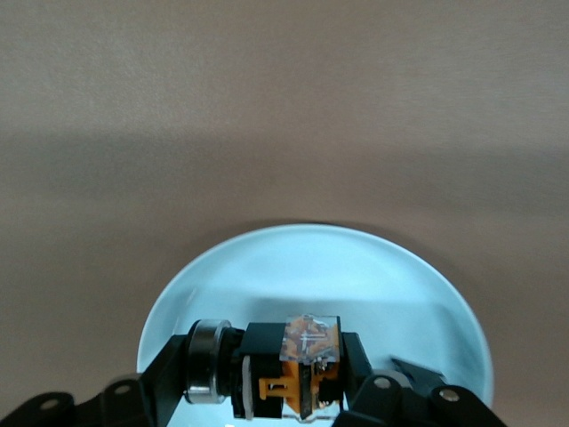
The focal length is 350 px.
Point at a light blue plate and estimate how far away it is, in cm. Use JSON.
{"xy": [271, 273], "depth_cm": 18.4}
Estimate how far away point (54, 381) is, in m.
0.213
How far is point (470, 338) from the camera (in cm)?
17.3
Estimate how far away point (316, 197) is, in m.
0.174
